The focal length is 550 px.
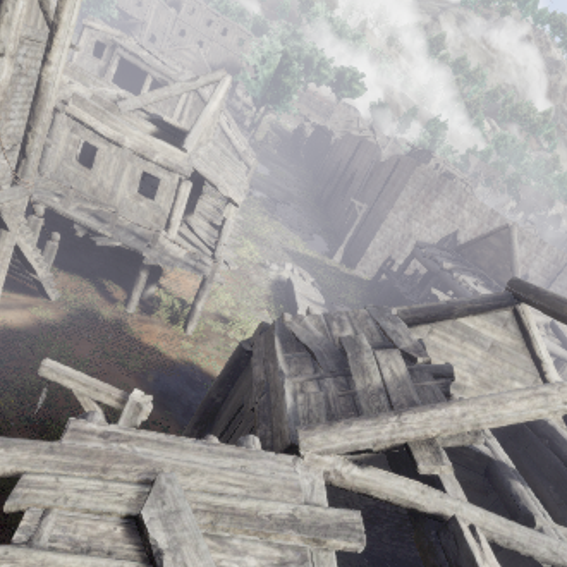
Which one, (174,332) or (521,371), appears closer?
(521,371)

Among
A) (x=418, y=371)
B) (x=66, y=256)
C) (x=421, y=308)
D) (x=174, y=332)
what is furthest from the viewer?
(x=66, y=256)

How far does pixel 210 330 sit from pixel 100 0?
5587 cm

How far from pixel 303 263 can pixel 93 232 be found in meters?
19.9

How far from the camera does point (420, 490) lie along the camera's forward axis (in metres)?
7.00

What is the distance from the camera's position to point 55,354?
15.2 meters

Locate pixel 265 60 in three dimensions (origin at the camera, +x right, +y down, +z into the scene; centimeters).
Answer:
(-195, -2711, 7525)

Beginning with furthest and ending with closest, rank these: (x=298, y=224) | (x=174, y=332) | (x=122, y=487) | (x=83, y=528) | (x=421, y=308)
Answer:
(x=298, y=224), (x=174, y=332), (x=421, y=308), (x=122, y=487), (x=83, y=528)

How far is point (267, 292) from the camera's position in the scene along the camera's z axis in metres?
29.7

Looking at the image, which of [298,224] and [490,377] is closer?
[490,377]

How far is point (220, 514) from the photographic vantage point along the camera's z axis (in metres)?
5.07

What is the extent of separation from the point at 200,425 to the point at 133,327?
28.1ft

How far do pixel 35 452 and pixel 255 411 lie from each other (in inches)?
150

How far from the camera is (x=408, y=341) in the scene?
9.38 metres

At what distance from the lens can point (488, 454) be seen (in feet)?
31.3

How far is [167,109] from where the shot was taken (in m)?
41.1

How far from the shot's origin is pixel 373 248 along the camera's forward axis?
42.2 meters

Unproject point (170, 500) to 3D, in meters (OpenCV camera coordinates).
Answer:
(-1.08, 2.09, 5.06)

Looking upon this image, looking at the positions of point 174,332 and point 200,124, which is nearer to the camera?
point 174,332

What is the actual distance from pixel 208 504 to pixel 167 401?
11743 millimetres

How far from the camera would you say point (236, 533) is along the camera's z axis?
4970mm

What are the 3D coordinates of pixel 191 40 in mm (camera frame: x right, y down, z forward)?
(-11375, -30093, 77562)

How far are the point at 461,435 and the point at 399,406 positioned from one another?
98 cm
